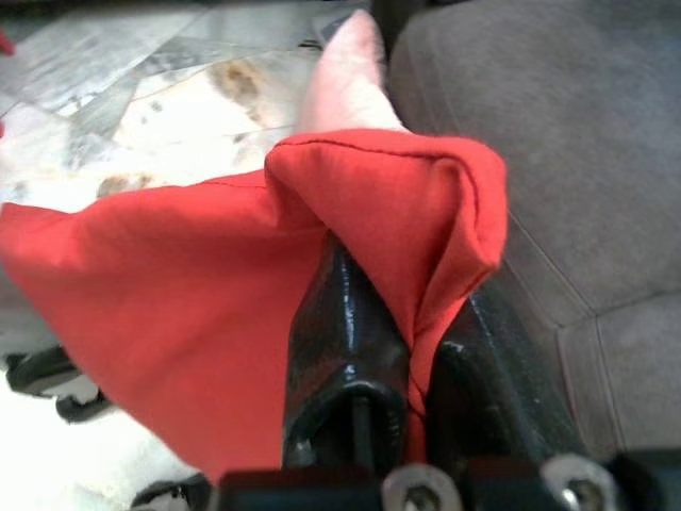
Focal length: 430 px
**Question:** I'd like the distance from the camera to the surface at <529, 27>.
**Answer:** 61.0cm.

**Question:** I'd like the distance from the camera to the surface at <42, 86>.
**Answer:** 105.8cm.

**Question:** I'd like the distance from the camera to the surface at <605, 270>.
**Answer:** 47.6cm.

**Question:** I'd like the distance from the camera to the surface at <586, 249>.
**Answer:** 48.5cm.

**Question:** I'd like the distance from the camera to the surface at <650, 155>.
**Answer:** 51.1cm.

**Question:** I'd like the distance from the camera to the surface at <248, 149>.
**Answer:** 102.8cm.

